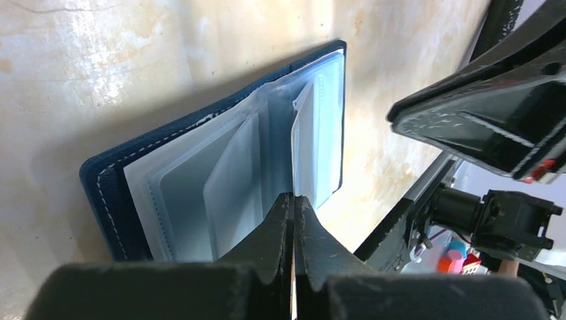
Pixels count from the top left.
Does the spot at (291, 244) appear deeper in the image than the spot at (224, 291)? True or false?
true
Please give distance of the spot at (84, 237) from the spot at (224, 291).
10.1 cm
I want to know how far the spot at (558, 141) is from the camera.
It's about 18.0 cm away.
